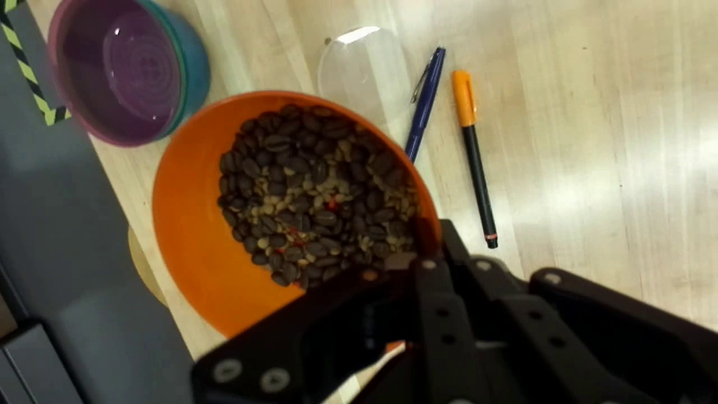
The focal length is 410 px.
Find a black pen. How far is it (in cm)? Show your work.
Location: (460, 76)
Edge pixels: (460, 70), (489, 248)
Size in the image = sqrt((489 - 460)^2 + (248 - 70)^2) = 180 px
True size: about 14.4 cm
Depth = focal length * true size / size in the image = 410 * 14.4 / 180 = 32.8 cm
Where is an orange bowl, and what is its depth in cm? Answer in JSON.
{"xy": [230, 290], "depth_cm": 19.8}
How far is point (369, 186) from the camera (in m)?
0.179
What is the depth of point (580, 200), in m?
0.318
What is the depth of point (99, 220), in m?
1.517
